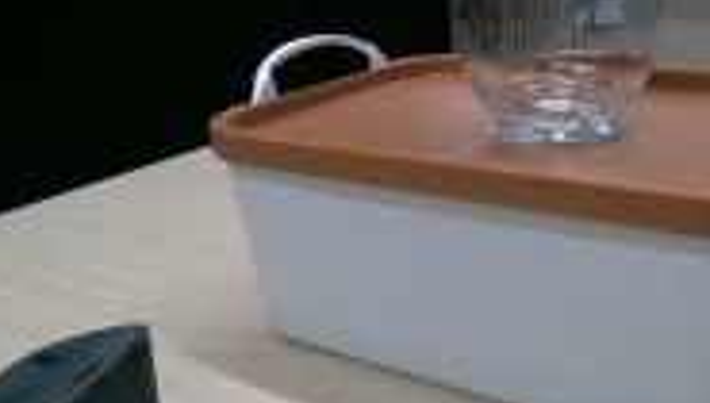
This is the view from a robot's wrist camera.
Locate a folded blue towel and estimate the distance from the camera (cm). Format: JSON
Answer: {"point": null, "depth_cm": null}
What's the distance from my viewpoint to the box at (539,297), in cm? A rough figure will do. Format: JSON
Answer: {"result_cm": 28}
